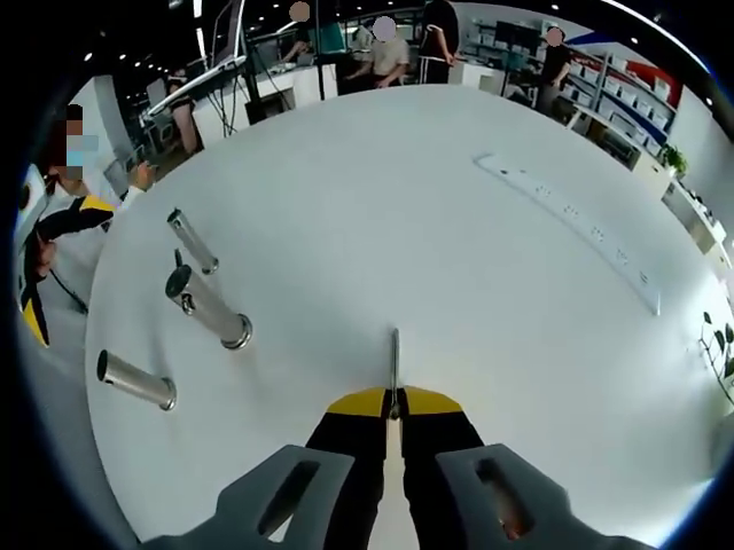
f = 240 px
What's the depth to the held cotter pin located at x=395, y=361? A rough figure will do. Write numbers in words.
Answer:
Thirteen centimetres
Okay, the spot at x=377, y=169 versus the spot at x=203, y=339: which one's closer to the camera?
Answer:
The spot at x=203, y=339
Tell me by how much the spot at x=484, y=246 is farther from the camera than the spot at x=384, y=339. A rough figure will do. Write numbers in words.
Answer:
Four centimetres
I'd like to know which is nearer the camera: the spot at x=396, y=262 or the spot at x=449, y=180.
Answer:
The spot at x=396, y=262
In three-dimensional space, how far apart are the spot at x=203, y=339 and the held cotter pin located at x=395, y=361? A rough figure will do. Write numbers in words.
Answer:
Fourteen centimetres
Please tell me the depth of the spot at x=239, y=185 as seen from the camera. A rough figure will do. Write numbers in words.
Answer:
Twenty-five centimetres
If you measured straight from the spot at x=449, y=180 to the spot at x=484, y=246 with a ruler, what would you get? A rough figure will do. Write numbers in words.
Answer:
Ten centimetres
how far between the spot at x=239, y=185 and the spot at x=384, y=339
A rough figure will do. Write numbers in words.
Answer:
Twenty-six centimetres
